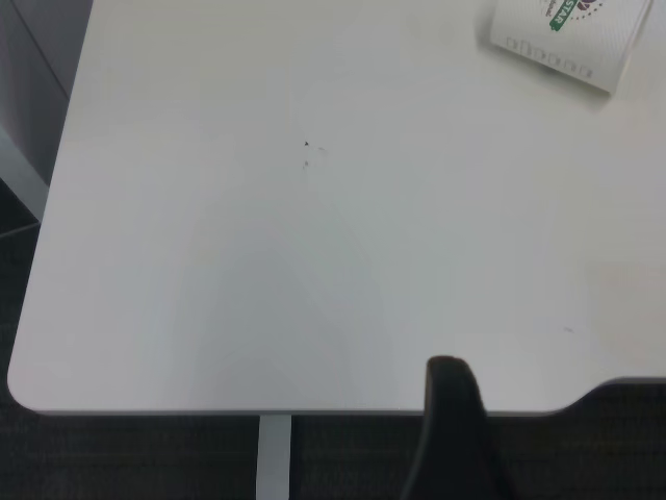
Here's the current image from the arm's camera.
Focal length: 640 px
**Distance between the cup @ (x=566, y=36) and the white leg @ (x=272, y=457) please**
Approximately 101cm.

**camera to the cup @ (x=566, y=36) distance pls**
The cup @ (x=566, y=36) sits about 54cm away.

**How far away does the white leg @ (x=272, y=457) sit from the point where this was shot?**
Looks like 129cm.

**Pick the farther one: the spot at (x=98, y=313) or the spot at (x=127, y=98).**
It's the spot at (x=127, y=98).

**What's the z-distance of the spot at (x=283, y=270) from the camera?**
52cm from the camera.

